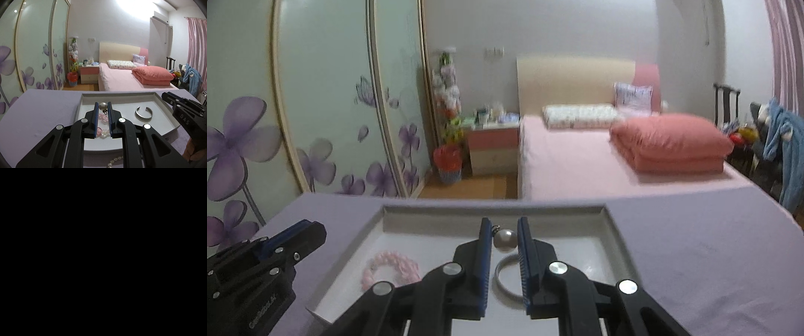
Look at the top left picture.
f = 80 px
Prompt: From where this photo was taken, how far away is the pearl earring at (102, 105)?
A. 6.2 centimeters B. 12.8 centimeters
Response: B. 12.8 centimeters

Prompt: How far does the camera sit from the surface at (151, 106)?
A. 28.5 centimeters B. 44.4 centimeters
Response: A. 28.5 centimeters

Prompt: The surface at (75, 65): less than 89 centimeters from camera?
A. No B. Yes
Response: A. No

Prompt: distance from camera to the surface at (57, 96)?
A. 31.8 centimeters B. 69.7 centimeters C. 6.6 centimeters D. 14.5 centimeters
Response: A. 31.8 centimeters

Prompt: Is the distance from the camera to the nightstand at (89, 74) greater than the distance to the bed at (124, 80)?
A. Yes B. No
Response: A. Yes

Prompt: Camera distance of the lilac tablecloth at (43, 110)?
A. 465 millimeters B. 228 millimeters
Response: B. 228 millimeters

